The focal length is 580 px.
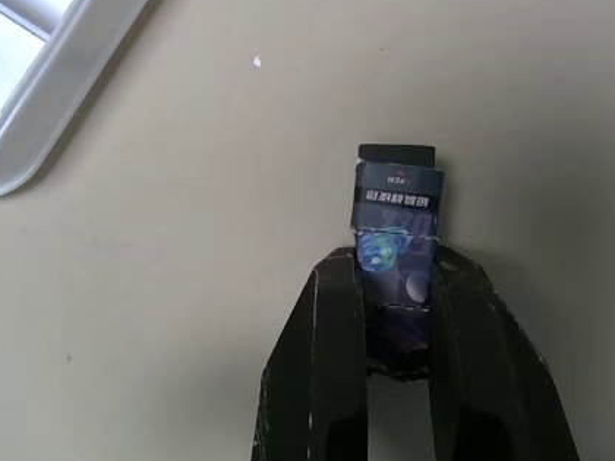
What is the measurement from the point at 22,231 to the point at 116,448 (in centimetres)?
4.8

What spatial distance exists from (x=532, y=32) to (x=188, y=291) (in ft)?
0.284

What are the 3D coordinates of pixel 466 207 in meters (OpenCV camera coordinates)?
(0.032, -0.005, 0.117)

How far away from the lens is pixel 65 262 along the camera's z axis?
0.119 meters

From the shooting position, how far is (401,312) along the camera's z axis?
10.7cm

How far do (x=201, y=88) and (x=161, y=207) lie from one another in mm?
25

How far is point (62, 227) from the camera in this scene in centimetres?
12.0

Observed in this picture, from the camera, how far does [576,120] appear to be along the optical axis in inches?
4.46

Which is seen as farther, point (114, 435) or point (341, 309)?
point (114, 435)

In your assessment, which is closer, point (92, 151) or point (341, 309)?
point (341, 309)

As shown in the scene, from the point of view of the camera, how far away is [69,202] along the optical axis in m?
0.120

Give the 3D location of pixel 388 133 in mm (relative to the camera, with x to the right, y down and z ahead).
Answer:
(16, -19, 117)

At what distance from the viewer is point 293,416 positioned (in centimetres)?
7.9

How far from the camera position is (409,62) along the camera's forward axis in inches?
4.57

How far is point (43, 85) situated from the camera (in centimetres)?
11.1

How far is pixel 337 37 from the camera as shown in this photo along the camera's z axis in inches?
4.61

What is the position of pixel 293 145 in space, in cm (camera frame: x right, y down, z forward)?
(-0.3, -1.7, 11.8)

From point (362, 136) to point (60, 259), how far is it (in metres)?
0.066

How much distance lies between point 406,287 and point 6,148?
0.080 metres
